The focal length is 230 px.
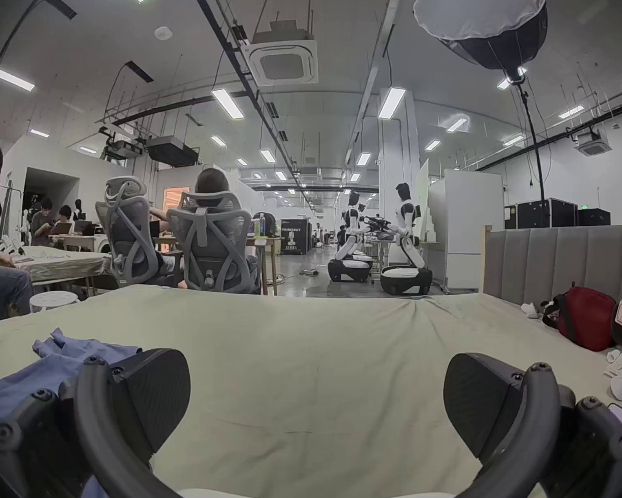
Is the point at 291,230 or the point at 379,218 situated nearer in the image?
the point at 379,218

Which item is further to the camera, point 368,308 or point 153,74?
point 153,74

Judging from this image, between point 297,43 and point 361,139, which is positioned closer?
point 297,43

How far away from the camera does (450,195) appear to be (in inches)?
111.92

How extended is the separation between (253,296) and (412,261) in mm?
2583

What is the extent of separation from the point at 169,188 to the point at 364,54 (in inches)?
268.25

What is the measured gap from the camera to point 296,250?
6.967 metres

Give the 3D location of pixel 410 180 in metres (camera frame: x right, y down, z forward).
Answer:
(2.676, -1.841, 5.684)

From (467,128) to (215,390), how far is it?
8743 mm

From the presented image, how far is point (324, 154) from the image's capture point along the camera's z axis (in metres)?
7.841

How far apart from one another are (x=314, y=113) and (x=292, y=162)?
195.2cm

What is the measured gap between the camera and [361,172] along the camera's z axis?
7.395 meters

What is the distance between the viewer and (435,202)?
3.398m

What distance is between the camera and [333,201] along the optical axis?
740.5cm

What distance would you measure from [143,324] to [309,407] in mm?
603

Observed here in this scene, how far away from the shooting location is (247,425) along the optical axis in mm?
287

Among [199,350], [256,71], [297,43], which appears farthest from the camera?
[256,71]

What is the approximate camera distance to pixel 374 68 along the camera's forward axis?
360.5cm

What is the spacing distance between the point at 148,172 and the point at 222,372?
8176mm

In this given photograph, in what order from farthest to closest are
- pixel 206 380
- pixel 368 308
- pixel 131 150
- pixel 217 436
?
pixel 131 150, pixel 368 308, pixel 206 380, pixel 217 436

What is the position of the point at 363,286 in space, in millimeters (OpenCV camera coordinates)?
(811, 591, 3531)

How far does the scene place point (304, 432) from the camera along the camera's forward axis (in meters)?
0.281

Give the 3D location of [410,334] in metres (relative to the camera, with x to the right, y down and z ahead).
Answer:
(0.309, 0.267, 0.650)
